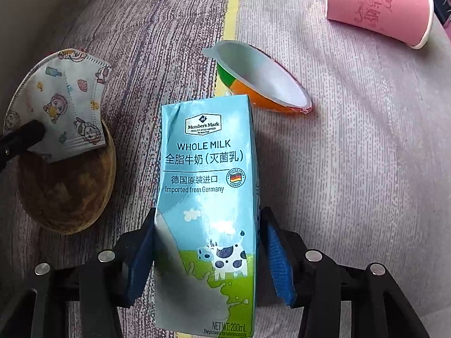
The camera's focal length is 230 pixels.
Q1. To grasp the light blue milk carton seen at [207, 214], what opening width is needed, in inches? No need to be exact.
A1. 2 inches

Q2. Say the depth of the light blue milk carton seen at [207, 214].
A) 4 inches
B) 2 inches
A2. A)

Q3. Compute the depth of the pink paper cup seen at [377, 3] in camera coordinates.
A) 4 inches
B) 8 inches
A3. A)

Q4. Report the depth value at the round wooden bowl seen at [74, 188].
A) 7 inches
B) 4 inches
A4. A)

